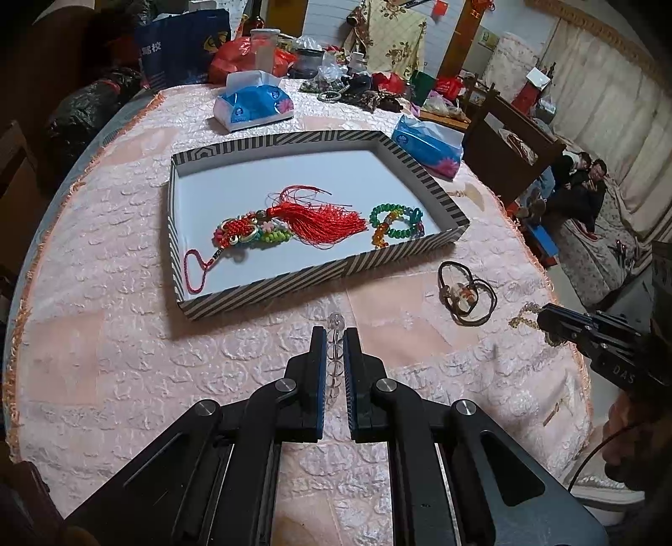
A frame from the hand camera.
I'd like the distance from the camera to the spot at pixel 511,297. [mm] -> 284 mm.
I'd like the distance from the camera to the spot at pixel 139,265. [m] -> 0.215 m.
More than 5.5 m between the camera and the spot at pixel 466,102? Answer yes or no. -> No.
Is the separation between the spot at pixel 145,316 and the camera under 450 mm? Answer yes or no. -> Yes.
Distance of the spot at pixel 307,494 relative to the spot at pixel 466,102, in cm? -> 363.0 cm.
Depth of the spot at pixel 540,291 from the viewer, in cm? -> 30.7 cm.
